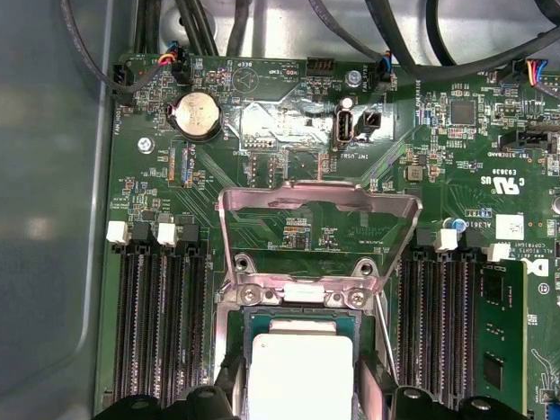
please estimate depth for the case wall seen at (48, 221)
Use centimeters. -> around 12.7 centimeters
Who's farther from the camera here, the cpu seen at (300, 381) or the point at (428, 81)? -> the point at (428, 81)
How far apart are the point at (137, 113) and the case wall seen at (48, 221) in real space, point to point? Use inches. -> around 2.6 inches
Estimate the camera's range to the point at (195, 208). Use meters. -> around 0.164 meters
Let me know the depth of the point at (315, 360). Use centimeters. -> around 14.6 centimeters
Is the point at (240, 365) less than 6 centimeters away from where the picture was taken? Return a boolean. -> false
